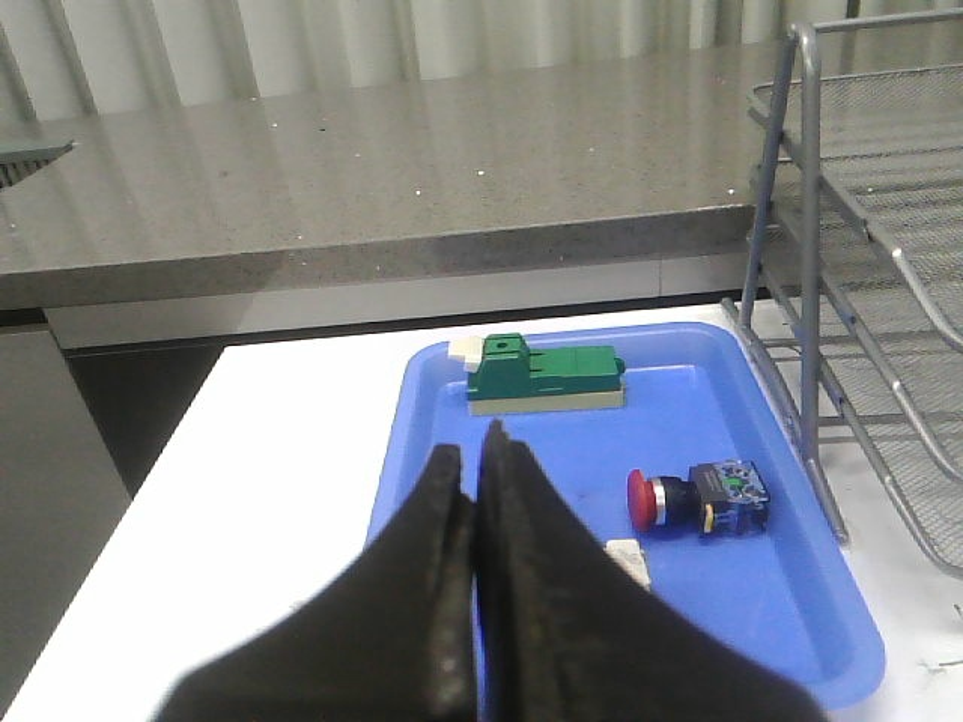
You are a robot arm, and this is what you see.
Question: In this picture, the button at (700, 498) is left of the gripper or right? Return JSON.
Answer: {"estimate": "right"}

Question: Along the gripper's forward direction, how far do the fingertips have left to the button at (700, 498), in millimetres? No need to be exact. Return JSON.
Answer: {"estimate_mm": 268}

